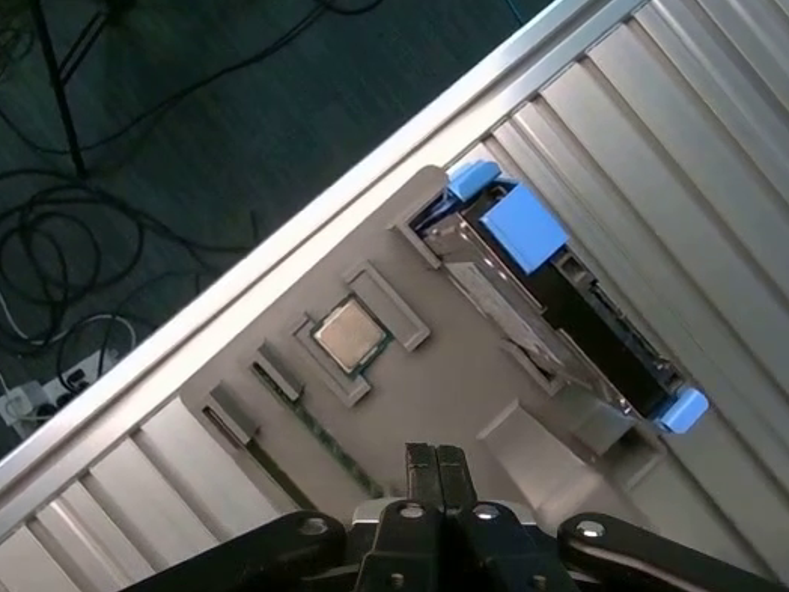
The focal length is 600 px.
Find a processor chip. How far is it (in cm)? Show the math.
Location: (350, 333)
Edges: (330, 314), (371, 358)
Size in the image = sqrt((371 - 330)^2 + (358 - 314)^2) = 60 px
Actual size: about 3.5 cm
Distance = focal length * actual size / size in the image = 600 * 3.5 / 60 = 35.0 cm
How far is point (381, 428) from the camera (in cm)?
35.1
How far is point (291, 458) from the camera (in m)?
0.35
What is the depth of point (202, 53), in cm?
118.7
